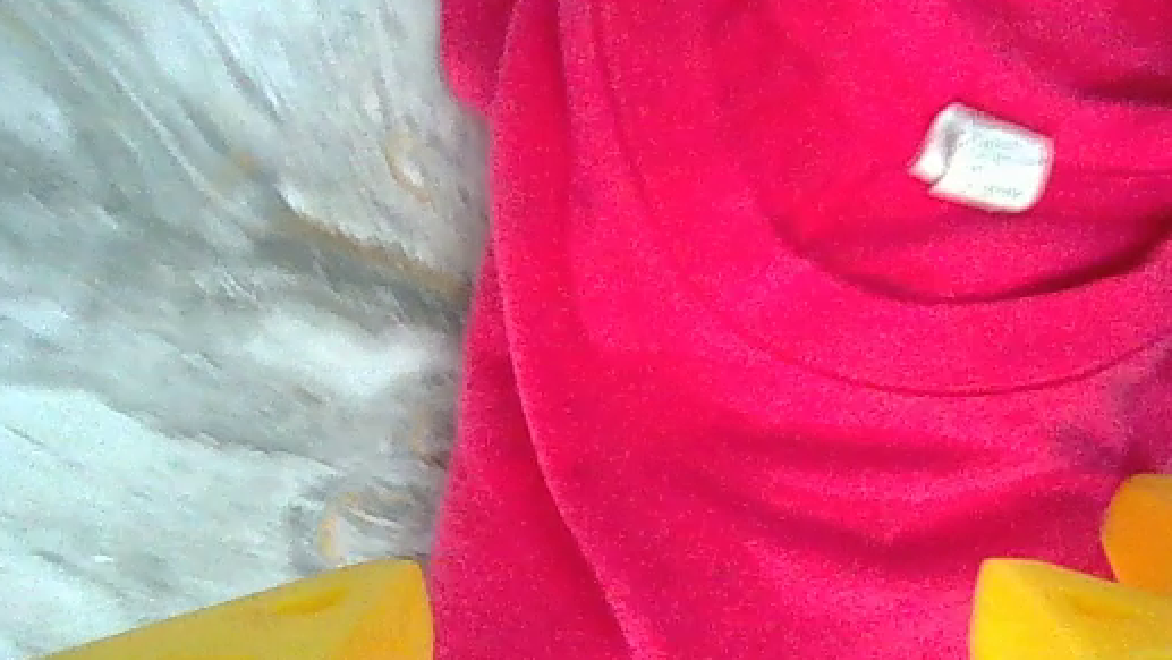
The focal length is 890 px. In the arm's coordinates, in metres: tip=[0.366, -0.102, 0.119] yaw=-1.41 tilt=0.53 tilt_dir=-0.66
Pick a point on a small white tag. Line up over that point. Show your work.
Small white tag: at (982, 159)
Going straight down, the gripper lands at: (527, 421)
Gap right in the image ≈ 0.098 m
Gap up in the image ≈ 0.050 m
Image right, in the arm's axes = (cos(yaw), sin(yaw)) = (cos(-1.41), sin(-1.41)) = (0.160, -0.987)
Image up, in the arm's axes = (-sin(yaw), cos(yaw)) = (0.987, 0.160)
Move = gap right × image right + gap up × image up = 0.098 × (0.160, -0.987) + 0.050 × (0.987, 0.160) = (0.065, -0.089) m
Goal = tip + move = (0.366, -0.102) + (0.065, -0.089) = (0.431, -0.191) m
Distance to move = √(0.065² + (-0.089)²) = 0.110 m
Lined up before the move (within 0.02 m)? 0.110 ≥ 0.02, so no
